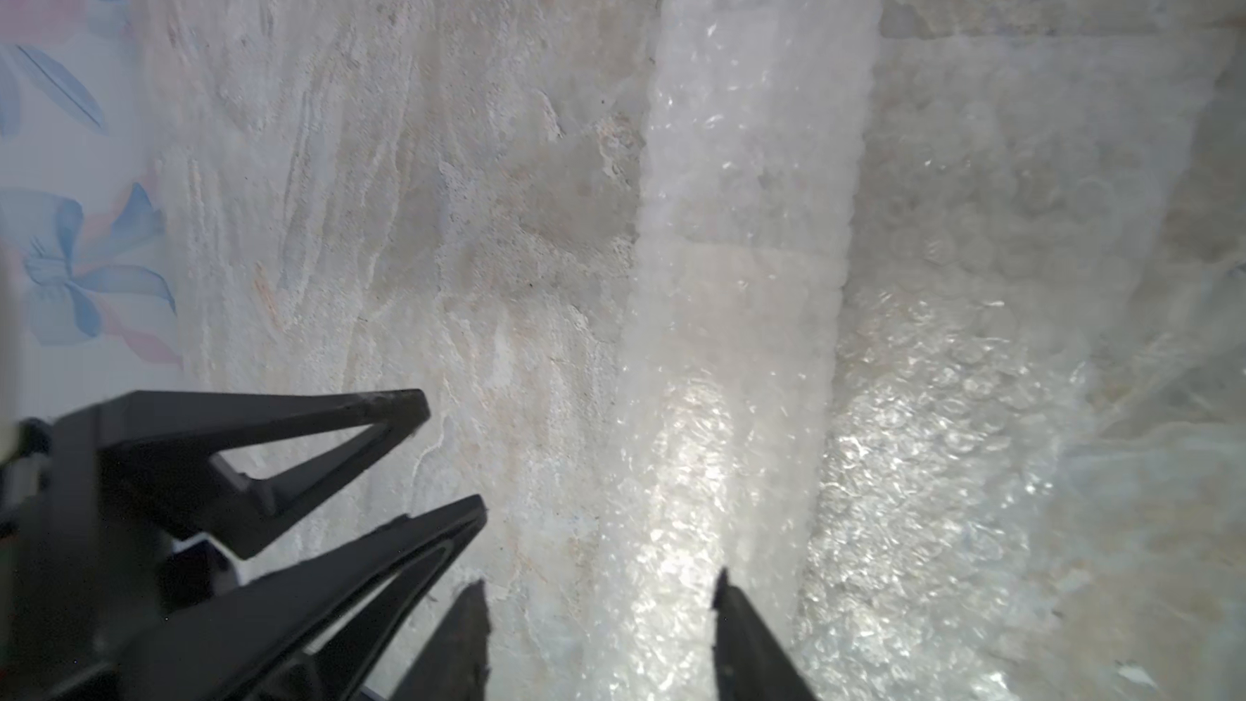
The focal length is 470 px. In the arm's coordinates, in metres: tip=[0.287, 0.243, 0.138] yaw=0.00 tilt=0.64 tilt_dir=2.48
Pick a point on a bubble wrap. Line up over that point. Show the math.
Bubble wrap: at (1026, 156)
Spot straight below the gripper: (774, 446)
Error right in the picture ≈ 0.078 m
Error up in the picture ≈ 0.103 m
Picture right, in the arm's axes = (cos(yaw), sin(yaw)) = (cos(0.00), sin(0.00)) = (1.000, 0.000)
Picture up, in the arm's axes = (-sin(yaw), cos(yaw)) = (0.000, 1.000)
Move = error right × picture right + error up × picture up = 0.078 × (1.000, 0.000) + 0.103 × (0.000, 1.000) = (0.078, 0.103) m
Goal = tip + move = (0.287, 0.243) + (0.078, 0.103) = (0.365, 0.346) m
Distance to move = √(0.078² + 0.103²) = 0.129 m
Lined up before the move (within 0.02 m)? 0.129 ≥ 0.02, so no
